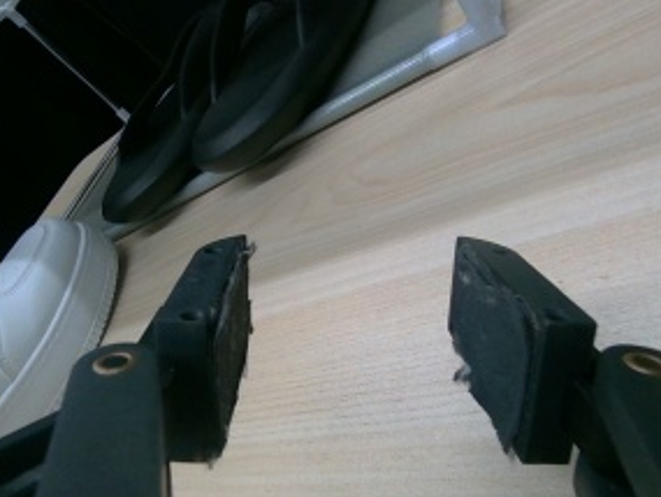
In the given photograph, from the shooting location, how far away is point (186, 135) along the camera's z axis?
0.333 meters

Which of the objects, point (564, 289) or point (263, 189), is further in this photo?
point (263, 189)

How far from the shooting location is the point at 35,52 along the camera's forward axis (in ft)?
5.063

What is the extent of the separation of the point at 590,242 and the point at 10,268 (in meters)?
0.308

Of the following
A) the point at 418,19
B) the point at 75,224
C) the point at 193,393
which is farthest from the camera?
the point at 75,224

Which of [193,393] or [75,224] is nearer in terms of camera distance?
[193,393]

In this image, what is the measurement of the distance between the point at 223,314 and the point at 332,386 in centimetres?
9.1

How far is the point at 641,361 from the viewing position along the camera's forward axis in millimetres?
69

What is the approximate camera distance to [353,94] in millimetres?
257

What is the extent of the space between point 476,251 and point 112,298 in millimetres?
289

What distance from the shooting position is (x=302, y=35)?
0.273m

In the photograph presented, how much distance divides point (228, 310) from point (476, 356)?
0.045 meters

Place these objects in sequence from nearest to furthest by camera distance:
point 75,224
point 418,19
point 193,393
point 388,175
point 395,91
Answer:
point 193,393 → point 388,175 → point 395,91 → point 418,19 → point 75,224

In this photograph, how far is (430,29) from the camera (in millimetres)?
258

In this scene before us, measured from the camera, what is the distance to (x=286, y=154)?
28.9 cm

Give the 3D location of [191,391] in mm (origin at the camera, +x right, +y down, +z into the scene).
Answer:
(-20, 21, 73)

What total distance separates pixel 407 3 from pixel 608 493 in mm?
292

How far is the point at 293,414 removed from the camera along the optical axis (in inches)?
6.45

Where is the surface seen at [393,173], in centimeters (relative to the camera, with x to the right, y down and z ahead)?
(2.6, -3.1, 21.0)

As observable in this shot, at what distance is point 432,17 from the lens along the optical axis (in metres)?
0.266

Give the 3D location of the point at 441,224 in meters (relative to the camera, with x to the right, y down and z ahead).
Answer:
(0.038, -0.008, 0.174)

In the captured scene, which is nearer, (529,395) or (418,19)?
(529,395)

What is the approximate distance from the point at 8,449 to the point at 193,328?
0.027 meters
